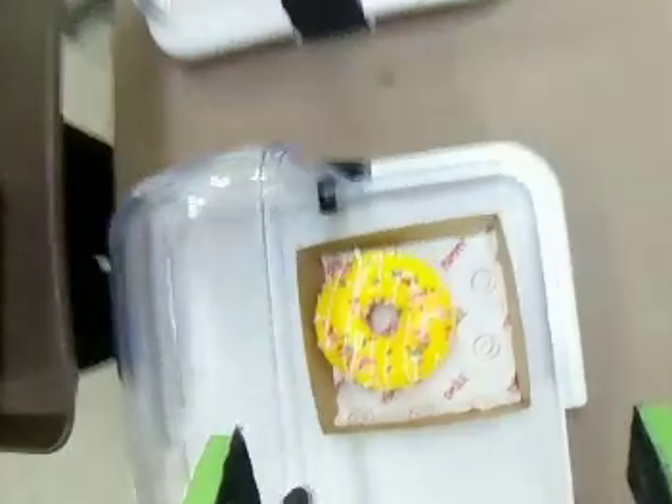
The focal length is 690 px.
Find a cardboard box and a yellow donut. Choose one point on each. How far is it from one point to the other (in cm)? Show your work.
Cardboard box: pixel (313, 274), depth ~ 47.1 cm
Yellow donut: pixel (389, 288), depth ~ 45.4 cm
Gap across the image ~ 5.4 cm
Depth gap = 47.1 - 45.4 = 1.7 cm
Total distance = sqrt(gap across the image**2 + depth gap**2) = sqrt(5.4**2 + 1.7**2) = 5.7 cm
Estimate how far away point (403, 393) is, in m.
0.466
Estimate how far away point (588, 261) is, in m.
0.473
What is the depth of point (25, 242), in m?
0.355
